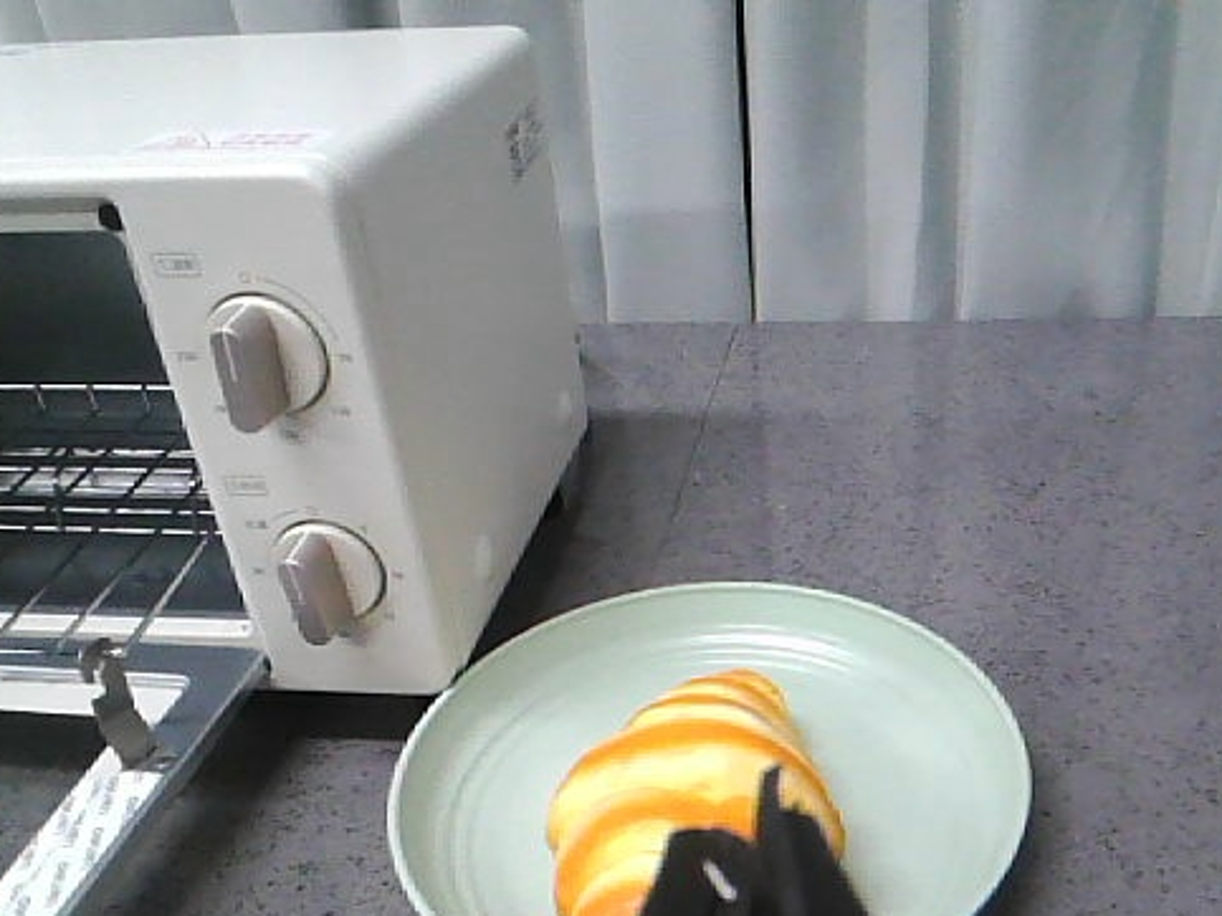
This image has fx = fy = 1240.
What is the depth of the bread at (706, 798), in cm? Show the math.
Real size ≈ 7.9 cm
Opposite edges: (554, 884), (804, 744)
Size in the image = √((804 - 554)² + (884 - 744)²) = 287 px
Distance = focal length · real size / size in the image = 1240 · 7.9 / 287 = 34.1 cm
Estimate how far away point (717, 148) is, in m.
0.701
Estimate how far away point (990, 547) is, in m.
0.530
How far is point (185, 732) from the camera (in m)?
0.393
